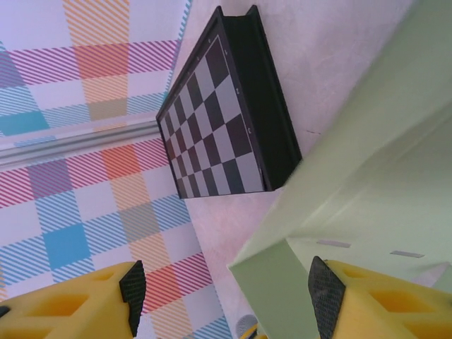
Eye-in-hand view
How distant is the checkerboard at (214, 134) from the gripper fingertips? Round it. 0.26 metres
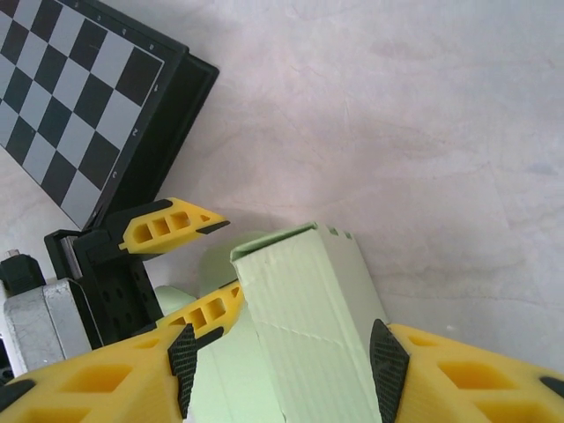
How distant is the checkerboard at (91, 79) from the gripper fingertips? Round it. 0.32 metres
